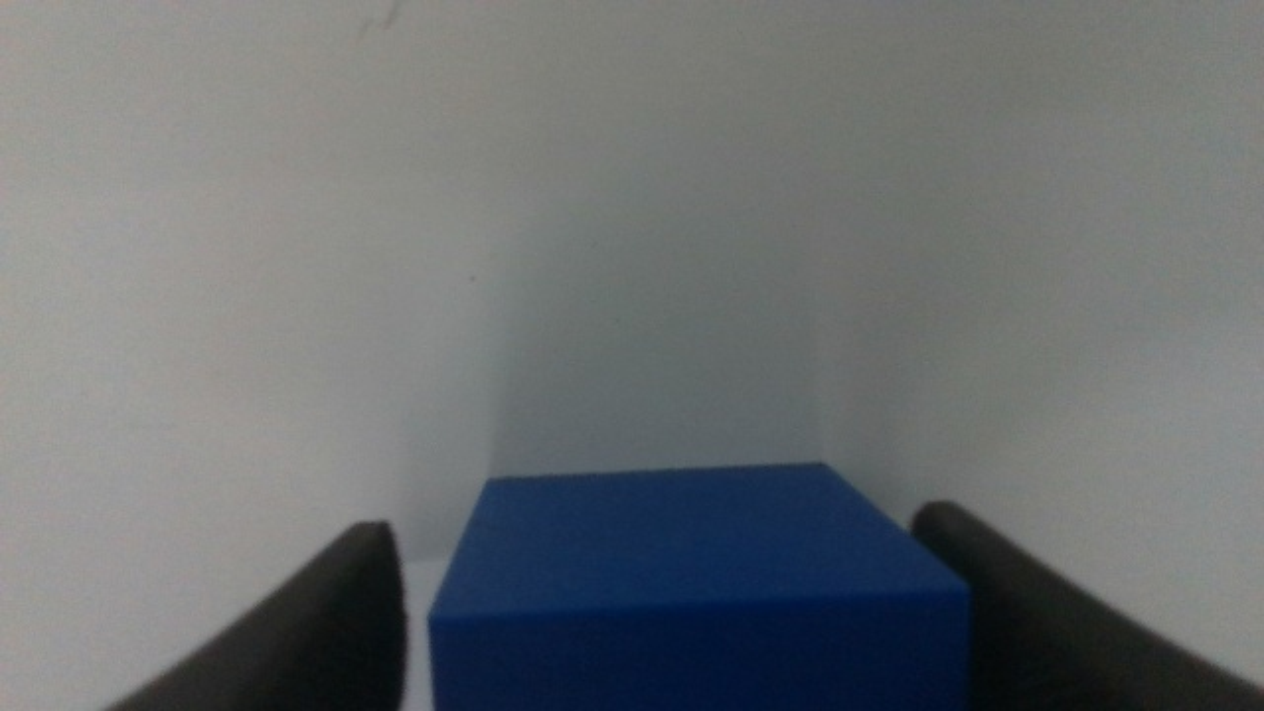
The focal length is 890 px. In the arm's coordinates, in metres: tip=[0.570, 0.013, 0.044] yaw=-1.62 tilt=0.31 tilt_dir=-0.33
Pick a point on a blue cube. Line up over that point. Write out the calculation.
Blue cube: pixel (704, 589)
Where the gripper would land: (661, 588)
Gap right in the picture: about 0.002 m
Gap up in the picture: about 0.007 m
Picture right, in the arm's axes = (cos(yaw), sin(yaw)) = (cos(-1.62), sin(-1.62)) = (-0.049, -0.999)
Picture up, in the arm's axes = (-sin(yaw), cos(yaw)) = (0.999, -0.049)
Move = gap right * picture right + gap up * picture up = 0.002 * (-0.049, -0.999) + 0.007 * (0.999, -0.049) = (0.007, -0.002) m
Target = tip + move = (0.570, 0.013) + (0.007, -0.002) = (0.577, 0.011) m
Distance to move = sqrt(0.007^2 + (-0.002)^2) = 0.007 m
Lined up before moving (within 0.02 m)? 0.007 < 0.02, so yes
